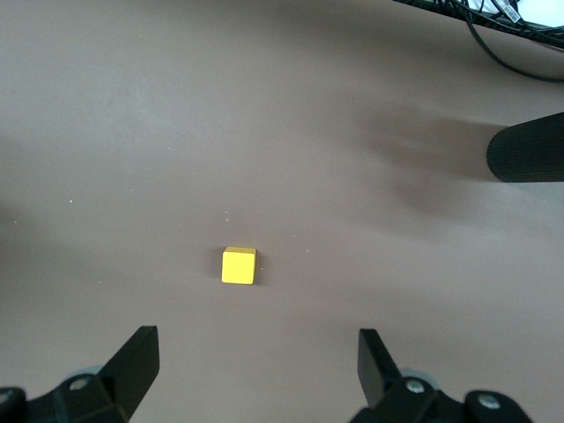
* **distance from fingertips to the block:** 0.382 metres
